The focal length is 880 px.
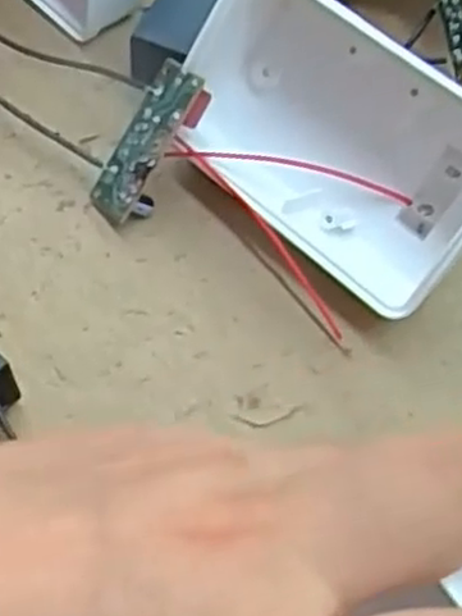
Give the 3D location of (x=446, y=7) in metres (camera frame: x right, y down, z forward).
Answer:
(0.065, -0.092, 0.272)

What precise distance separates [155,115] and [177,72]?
13 mm

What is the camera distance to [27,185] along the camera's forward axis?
0.829 feet

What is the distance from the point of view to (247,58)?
252 mm

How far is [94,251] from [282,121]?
0.07 metres

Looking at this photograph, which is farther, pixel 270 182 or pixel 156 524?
pixel 270 182

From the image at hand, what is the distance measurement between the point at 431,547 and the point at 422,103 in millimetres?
133

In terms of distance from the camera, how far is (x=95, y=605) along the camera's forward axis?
0.426ft

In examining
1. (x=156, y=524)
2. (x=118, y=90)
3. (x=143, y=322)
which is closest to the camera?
(x=156, y=524)

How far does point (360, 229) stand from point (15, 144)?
0.10 metres

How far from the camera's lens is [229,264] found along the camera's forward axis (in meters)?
0.25

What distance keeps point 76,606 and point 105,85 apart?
182 mm

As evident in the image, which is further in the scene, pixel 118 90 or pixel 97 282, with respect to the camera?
pixel 118 90

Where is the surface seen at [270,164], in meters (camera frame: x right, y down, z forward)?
(0.011, -0.039, 0.242)

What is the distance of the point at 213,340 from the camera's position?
0.767ft

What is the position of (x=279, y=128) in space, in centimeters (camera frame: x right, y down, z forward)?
(1.4, -5.3, 26.1)

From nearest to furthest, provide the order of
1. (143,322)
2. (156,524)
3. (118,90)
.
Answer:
1. (156,524)
2. (143,322)
3. (118,90)

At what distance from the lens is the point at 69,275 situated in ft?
0.79

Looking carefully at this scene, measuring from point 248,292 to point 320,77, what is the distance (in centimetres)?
6.4

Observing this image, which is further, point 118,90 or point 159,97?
point 118,90

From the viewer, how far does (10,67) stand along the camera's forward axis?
10.86 inches

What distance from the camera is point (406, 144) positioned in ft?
0.80

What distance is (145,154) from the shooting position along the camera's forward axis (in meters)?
0.24
